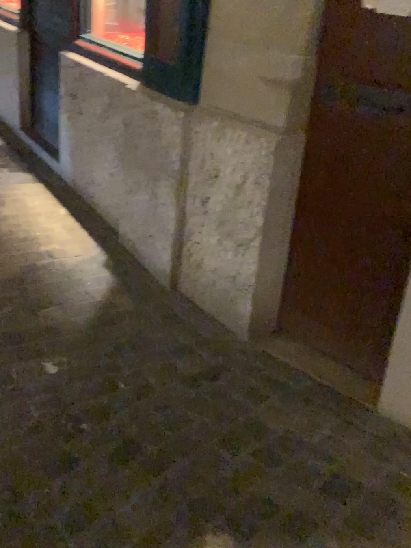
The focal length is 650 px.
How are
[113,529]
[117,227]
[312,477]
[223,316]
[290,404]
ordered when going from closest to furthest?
[113,529] → [312,477] → [290,404] → [223,316] → [117,227]

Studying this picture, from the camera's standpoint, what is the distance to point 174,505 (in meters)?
1.72

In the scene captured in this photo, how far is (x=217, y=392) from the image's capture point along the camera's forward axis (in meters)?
2.17

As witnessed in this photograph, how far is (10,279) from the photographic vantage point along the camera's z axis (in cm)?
274

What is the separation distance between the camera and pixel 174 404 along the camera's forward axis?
6.86 feet

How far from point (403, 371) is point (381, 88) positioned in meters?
0.88

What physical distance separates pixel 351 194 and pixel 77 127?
2.00 m

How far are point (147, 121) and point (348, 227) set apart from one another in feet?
3.39

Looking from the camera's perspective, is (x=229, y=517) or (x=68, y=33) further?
(x=68, y=33)

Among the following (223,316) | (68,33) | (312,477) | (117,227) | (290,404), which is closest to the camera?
(312,477)

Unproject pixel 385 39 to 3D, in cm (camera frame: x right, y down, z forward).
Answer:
(54, -71, 194)

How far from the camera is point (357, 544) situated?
1648 mm

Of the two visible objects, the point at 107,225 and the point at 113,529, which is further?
the point at 107,225

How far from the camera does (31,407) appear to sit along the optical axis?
6.60ft

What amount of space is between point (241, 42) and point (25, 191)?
1911mm

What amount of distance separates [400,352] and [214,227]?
2.85 ft

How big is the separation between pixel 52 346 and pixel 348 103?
4.34 feet

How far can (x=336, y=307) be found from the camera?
234cm

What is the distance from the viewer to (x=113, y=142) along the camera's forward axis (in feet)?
10.3

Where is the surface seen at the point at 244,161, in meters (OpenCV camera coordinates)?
(0.14, -0.40, 2.30)

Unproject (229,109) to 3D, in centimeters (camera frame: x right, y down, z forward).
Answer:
(9, -60, 235)

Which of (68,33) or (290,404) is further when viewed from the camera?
(68,33)

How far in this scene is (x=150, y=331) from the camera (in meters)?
2.48
